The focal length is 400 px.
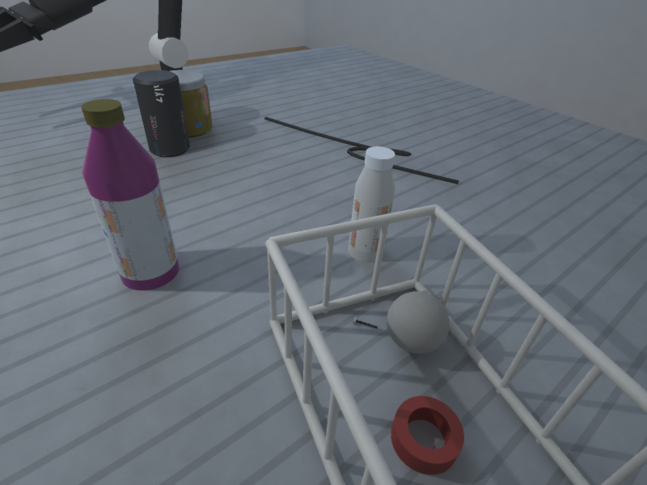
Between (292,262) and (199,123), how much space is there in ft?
1.267

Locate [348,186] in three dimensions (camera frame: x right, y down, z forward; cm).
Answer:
(3.8, -8.7, 61.6)

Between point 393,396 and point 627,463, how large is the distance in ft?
0.523

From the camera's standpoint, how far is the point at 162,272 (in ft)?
1.382

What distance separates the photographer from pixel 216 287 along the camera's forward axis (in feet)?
1.417

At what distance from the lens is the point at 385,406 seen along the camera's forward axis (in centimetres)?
33.3

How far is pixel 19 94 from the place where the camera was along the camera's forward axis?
2.789 ft

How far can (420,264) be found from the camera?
42.4cm

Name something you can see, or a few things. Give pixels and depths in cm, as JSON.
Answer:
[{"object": "can", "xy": [162, 112], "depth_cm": 61.3}, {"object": "ball", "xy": [418, 322], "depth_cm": 34.3}, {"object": "bottle", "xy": [128, 199], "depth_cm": 35.6}]

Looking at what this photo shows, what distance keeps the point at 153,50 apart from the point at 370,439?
81.0 centimetres

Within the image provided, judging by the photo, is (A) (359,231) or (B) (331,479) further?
(A) (359,231)

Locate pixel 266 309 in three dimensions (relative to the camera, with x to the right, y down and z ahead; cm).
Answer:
(-5.9, 6.9, 41.1)

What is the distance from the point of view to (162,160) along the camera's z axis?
2.140 ft

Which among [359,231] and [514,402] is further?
[359,231]

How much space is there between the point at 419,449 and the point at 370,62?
1.148 meters

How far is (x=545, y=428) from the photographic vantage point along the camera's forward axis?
1.000 ft

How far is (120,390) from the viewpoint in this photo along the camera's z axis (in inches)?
13.09

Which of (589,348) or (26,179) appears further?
(26,179)
